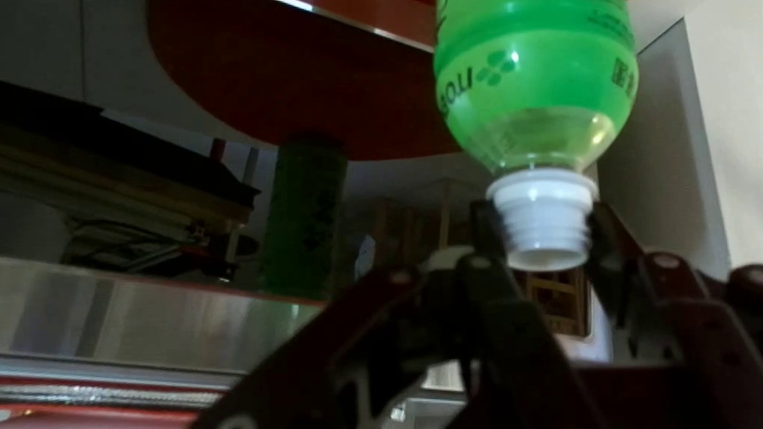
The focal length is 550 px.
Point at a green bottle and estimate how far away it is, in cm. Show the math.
Position in the image: (537, 3)
Edges: (435, 88), (637, 88)
Apparent size = 637 - 435 = 202 px
Physical size ≈ 6.1 cm
Depth = focal length × physical size / apparent size = 550 × 6.1 / 202 = 16.6 cm
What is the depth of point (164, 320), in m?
0.270
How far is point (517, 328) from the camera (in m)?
0.096
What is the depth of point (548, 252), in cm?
15.0
